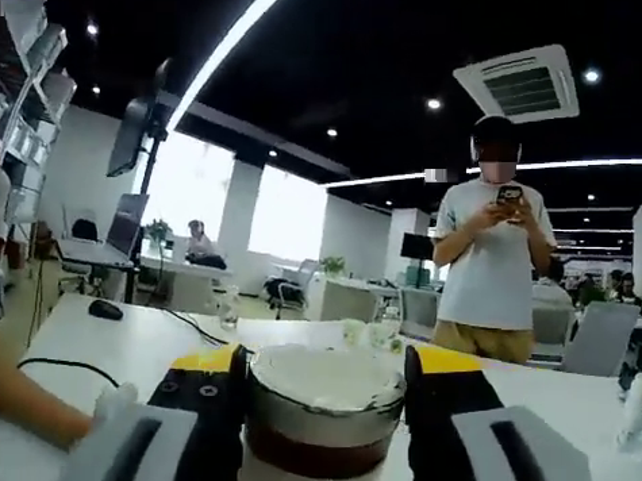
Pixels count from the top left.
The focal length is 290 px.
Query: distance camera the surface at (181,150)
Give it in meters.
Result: about 3.911 meters
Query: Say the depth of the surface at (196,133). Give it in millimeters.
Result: about 4073 millimeters
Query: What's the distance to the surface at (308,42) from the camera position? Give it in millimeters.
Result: about 2249 millimeters
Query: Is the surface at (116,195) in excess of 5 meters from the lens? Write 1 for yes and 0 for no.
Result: 0
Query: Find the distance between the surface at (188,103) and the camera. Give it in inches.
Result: about 116.2 inches
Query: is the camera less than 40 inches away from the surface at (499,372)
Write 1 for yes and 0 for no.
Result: 1
